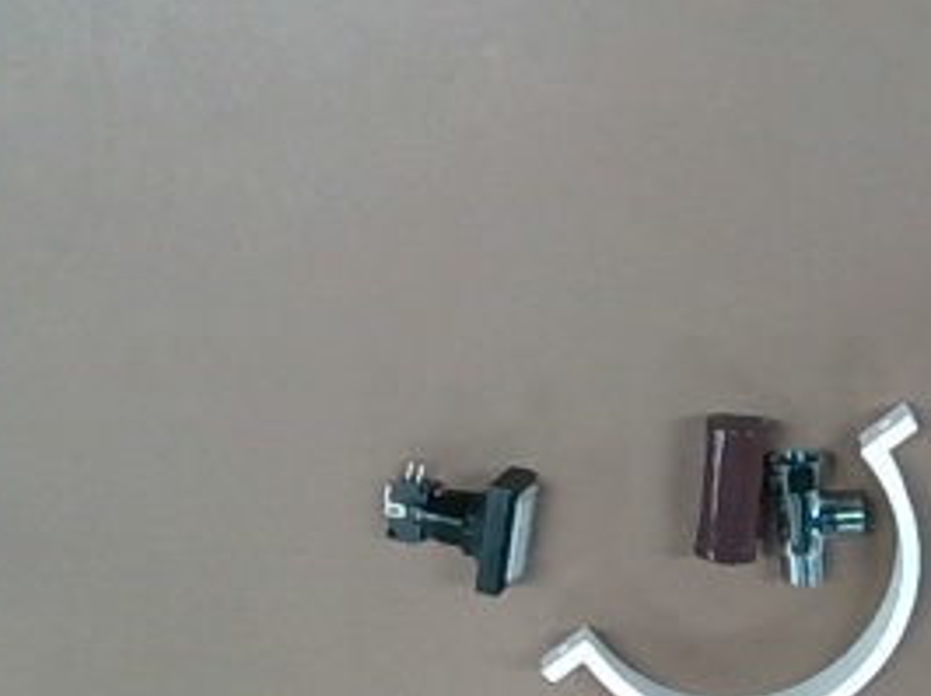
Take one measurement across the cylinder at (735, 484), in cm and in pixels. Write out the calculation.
Actual size ≈ 6.5 cm
Opposite edges: (728, 565), (741, 415)
Size in the image = √((741 - 728)² + (565 - 415)²) = 151 px
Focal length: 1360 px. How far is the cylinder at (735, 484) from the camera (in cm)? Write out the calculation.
Depth = focal length × actual size / size in the image = 1360 × 6.5 / 151 = 58.5 cm
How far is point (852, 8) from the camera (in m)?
0.559
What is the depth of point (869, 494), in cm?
60.0
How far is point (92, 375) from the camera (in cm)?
60.5
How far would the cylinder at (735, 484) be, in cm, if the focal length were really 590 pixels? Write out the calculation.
Depth = focal length × actual size / size in the image = 590 × 6.5 / 151 = 25.4 cm
